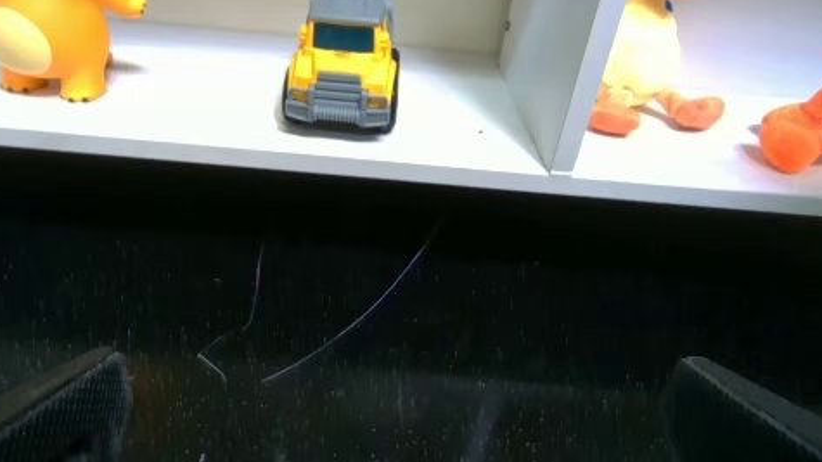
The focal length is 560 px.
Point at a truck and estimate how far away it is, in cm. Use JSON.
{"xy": [343, 73], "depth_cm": 29.1}
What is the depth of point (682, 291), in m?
0.37
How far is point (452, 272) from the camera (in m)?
0.37
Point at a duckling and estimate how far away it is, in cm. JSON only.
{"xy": [646, 57], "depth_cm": 33.7}
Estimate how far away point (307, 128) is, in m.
0.32
